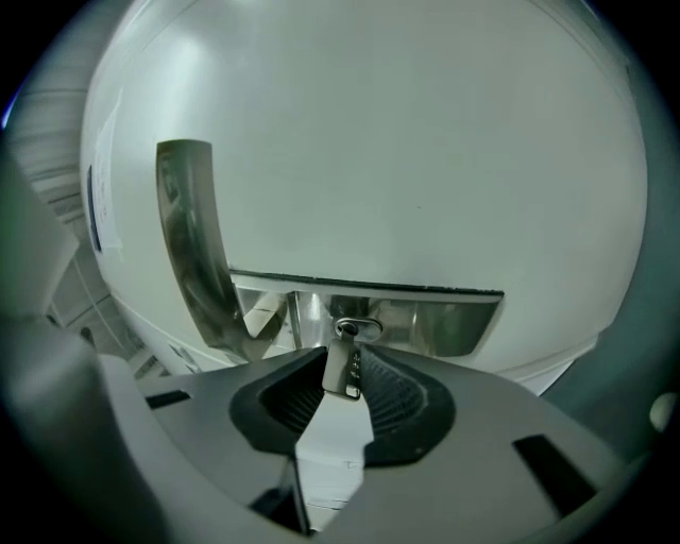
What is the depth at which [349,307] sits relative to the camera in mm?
137

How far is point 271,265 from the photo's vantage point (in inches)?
5.34

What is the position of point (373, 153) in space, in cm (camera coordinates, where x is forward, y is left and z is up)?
(9.4, -2.1, 7.7)

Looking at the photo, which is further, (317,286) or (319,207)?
(317,286)

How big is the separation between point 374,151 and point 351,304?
0.118m

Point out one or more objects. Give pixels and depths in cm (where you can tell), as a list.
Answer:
- small silver key (342, 370)
- curved steel door handle (191, 245)
- keyhole (355, 327): 13.7 cm
- white door (404, 148): 9.0 cm

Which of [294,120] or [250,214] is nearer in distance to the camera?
[294,120]

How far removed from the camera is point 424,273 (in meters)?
0.123

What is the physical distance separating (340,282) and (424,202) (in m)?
0.089

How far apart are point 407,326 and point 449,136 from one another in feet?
0.504

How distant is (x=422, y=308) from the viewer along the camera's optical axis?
12.5 cm

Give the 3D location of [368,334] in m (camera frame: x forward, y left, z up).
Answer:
(0.138, -0.024, -0.059)

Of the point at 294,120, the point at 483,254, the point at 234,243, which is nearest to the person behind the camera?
the point at 294,120

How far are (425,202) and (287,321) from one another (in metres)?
0.151

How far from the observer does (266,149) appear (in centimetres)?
9.8

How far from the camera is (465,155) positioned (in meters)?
0.084

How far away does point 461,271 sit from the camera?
118mm

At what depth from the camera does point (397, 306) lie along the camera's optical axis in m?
0.126
